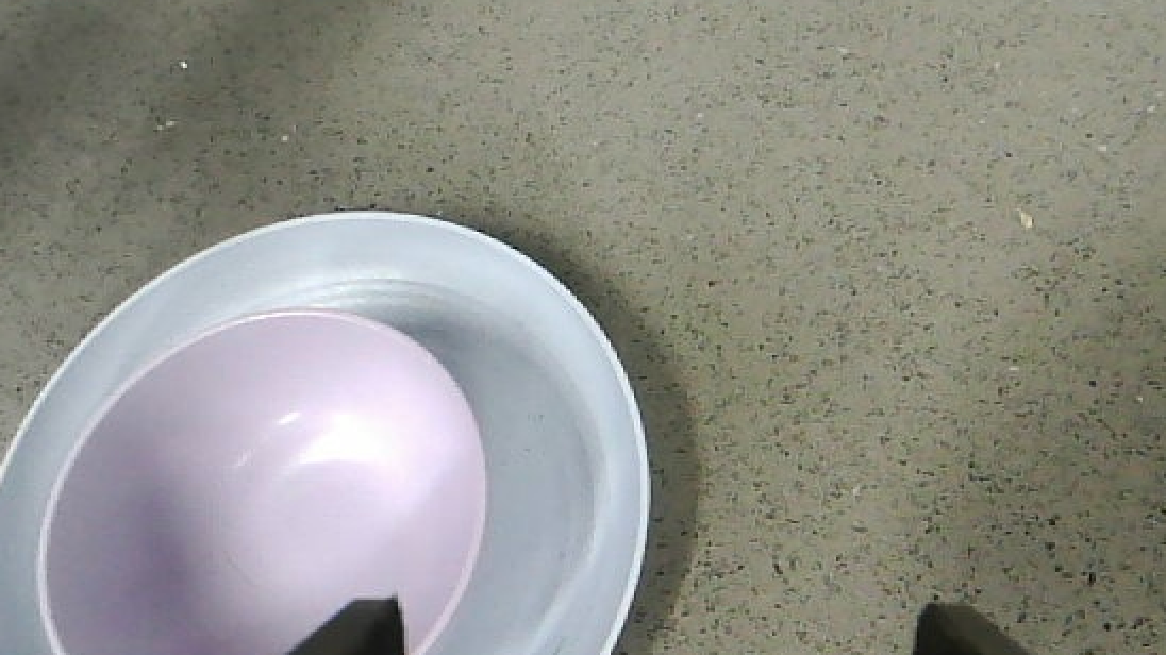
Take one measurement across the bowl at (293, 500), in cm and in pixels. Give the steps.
Actual span ~ 12.9 cm
Opposite edges: (41, 579), (480, 443)
Span in pixels = sqrt((480 - 41)**2 + (579 - 443)**2) = 460 px
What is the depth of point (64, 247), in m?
0.441
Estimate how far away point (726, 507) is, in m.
0.354
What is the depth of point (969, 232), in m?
0.388
